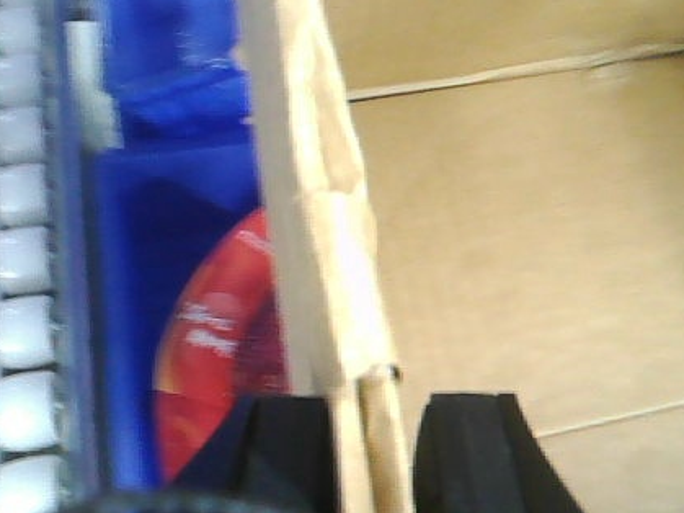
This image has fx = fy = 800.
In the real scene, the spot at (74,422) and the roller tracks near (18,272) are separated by 8 centimetres, point to point.
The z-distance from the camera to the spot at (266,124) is 15 centimetres.
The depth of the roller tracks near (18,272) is 43 centimetres.
